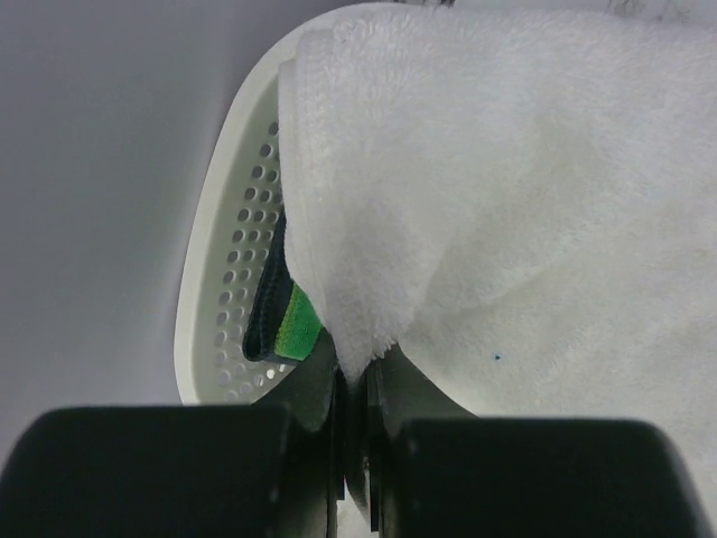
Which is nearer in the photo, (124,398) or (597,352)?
(597,352)

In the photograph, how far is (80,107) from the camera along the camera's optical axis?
140 mm

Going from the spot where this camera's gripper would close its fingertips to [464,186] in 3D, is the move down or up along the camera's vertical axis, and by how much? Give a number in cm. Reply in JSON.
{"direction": "up", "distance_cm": 4.7}

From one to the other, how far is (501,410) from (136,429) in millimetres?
144

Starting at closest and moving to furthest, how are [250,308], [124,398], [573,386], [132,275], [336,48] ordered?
[336,48]
[573,386]
[132,275]
[124,398]
[250,308]

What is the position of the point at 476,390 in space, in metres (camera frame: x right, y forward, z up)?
(0.039, 0.151, -0.041)

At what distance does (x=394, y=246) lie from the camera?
133 mm

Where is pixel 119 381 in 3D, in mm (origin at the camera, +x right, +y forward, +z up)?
(-120, 213, -54)

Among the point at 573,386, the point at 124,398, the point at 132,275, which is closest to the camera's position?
the point at 573,386

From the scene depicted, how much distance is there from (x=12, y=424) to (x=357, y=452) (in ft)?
0.48

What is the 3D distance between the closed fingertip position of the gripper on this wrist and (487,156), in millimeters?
72

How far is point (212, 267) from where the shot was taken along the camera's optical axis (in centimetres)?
21.9

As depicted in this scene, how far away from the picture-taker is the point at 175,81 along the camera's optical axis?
0.567ft

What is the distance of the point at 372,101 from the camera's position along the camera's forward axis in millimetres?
138

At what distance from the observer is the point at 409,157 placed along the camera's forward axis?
141 mm

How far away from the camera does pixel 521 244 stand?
0.504 ft

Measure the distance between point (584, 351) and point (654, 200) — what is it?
6.3cm

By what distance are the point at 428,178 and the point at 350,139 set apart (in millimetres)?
29

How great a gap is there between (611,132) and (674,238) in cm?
4.8

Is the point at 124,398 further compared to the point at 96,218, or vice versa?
the point at 124,398

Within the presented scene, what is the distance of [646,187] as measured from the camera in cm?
16.2

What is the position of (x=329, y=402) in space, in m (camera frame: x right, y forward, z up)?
(-0.006, 0.079, -0.024)

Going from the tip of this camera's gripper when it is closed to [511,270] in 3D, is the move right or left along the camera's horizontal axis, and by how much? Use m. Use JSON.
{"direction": "right", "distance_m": 0.053}

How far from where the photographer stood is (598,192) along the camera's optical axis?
0.16 meters

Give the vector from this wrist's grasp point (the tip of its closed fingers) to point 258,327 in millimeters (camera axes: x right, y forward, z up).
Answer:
(-59, 102, -14)

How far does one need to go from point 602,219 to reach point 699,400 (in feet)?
0.28

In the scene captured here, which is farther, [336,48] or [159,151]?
[159,151]
